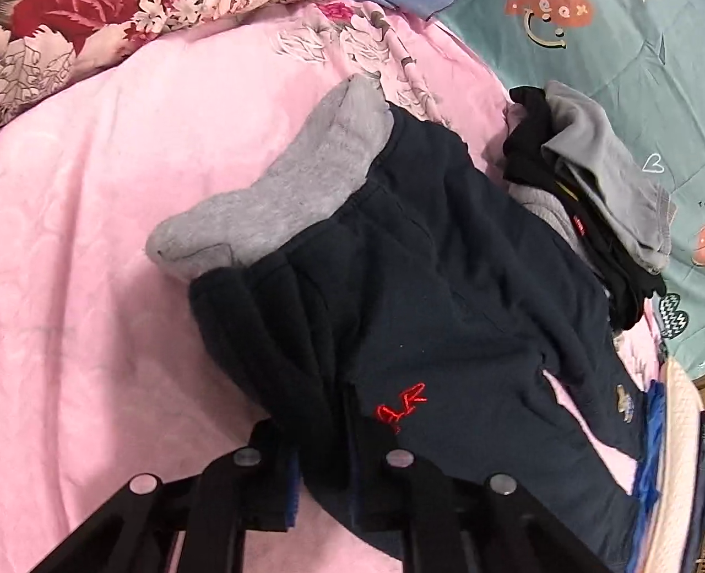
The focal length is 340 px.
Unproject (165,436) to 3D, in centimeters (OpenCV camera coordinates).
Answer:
(-7.0, 5.6, 10.4)

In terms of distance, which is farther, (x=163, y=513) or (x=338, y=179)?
(x=338, y=179)

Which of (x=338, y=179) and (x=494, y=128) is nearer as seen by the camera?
(x=338, y=179)

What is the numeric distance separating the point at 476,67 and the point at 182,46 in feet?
1.280

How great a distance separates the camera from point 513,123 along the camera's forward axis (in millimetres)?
361

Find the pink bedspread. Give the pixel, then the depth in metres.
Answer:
(44, 315), 0.092 metres

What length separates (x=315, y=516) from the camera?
0.119 meters

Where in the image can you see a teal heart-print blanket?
(651, 67)

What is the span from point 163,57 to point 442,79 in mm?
312

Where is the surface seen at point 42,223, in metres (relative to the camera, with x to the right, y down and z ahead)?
(-0.135, -0.031, 0.100)

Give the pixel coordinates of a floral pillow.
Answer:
(17, 28)

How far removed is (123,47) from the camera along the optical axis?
0.458 feet

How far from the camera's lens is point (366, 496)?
2.51 inches

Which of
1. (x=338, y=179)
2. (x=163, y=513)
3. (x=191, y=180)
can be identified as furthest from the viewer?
(x=338, y=179)

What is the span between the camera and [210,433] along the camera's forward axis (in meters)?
0.114

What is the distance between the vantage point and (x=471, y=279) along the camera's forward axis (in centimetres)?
20.6

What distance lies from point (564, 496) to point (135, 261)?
358 mm

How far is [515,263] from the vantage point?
21.4cm

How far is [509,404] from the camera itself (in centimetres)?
19.1

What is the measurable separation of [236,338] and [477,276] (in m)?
0.159
